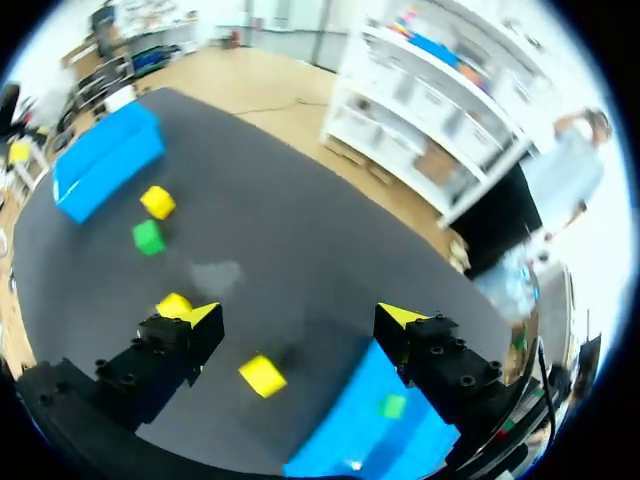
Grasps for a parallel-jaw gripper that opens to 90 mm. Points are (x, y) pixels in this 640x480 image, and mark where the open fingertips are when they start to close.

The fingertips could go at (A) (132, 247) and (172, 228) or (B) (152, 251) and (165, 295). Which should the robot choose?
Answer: A

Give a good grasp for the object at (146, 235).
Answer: [[137, 248], [168, 233]]

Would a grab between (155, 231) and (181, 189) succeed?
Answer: No

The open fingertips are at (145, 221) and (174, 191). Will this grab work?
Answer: Yes

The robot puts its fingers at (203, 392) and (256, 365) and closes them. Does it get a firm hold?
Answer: No

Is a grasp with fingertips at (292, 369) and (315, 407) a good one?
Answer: No

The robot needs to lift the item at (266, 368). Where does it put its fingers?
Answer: [[244, 386], [282, 359]]

